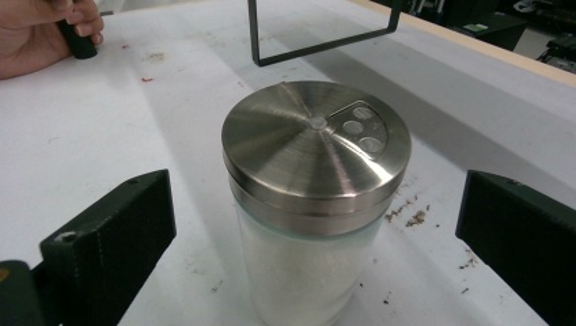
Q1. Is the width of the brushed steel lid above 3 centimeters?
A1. Yes.

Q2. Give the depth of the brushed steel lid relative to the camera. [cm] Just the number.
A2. 7.3

